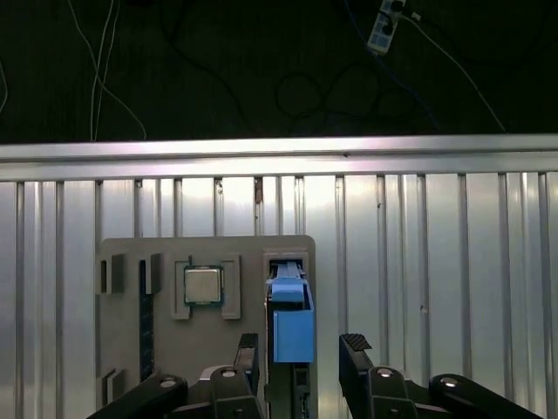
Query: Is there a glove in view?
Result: No.
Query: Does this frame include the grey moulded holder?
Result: Yes.
